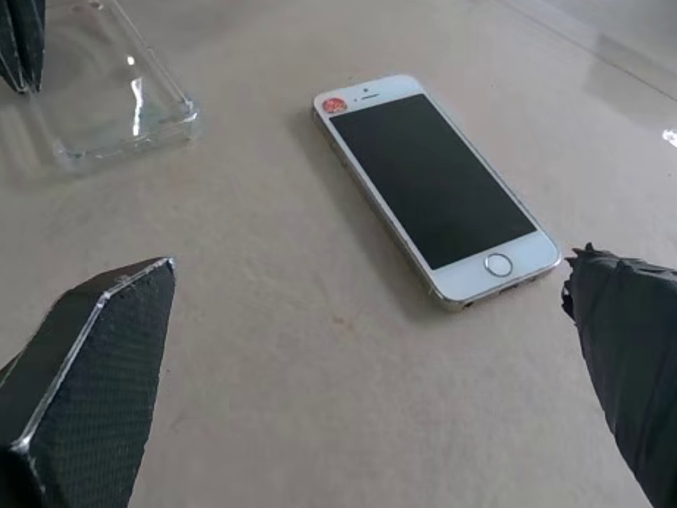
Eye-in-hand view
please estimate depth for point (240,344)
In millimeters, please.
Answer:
196 mm
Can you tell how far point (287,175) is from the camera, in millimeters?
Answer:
245 mm
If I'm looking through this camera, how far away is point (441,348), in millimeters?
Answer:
203 mm
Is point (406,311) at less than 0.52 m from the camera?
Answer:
yep
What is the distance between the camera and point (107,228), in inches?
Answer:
8.6 in
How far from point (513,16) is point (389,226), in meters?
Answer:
0.173 m
